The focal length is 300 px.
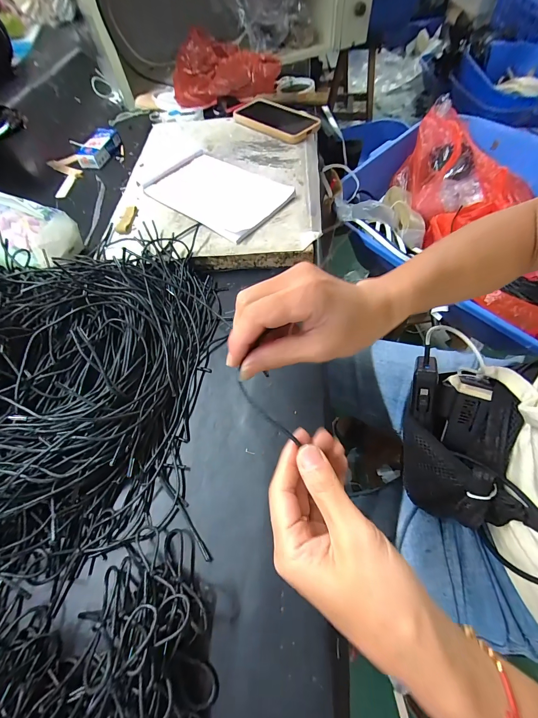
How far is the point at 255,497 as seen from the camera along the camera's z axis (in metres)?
0.263

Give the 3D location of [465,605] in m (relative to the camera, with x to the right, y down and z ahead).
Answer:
(0.199, 0.249, 0.299)

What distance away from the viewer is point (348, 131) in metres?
1.630

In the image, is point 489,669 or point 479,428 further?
point 479,428

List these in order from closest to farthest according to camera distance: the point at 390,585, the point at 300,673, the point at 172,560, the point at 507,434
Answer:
the point at 390,585, the point at 300,673, the point at 172,560, the point at 507,434

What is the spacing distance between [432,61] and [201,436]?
273.5cm

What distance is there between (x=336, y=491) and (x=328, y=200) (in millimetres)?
563

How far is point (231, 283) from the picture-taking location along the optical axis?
0.395 meters

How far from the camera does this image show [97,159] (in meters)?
0.575

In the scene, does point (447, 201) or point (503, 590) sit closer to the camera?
point (503, 590)

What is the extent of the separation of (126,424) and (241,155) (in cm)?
48.2

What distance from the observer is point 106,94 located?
0.770 metres

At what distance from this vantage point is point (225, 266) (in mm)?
403

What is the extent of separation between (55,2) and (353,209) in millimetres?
1056

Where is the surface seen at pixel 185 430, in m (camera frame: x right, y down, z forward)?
(-0.084, 0.072, 0.296)

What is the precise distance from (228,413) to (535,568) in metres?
0.315

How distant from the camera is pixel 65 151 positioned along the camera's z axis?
0.631m

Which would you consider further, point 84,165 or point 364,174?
point 364,174

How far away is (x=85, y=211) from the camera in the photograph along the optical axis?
0.510 metres

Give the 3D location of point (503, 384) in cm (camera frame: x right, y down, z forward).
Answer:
(24.3, 2.6, 30.7)

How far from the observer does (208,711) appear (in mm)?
196

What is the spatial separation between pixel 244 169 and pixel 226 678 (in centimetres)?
58.8

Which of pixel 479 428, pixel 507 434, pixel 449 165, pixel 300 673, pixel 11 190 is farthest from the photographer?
pixel 449 165
